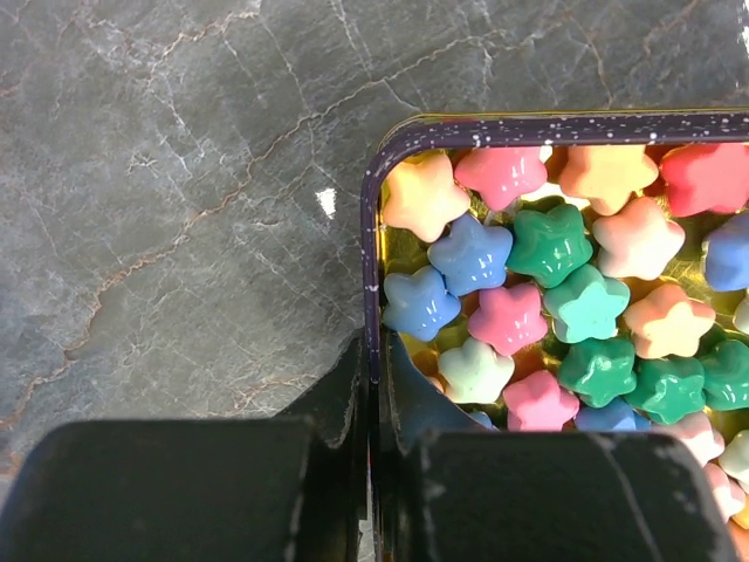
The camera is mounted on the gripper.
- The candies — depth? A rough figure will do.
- 12cm
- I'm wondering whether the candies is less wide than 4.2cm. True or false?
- True
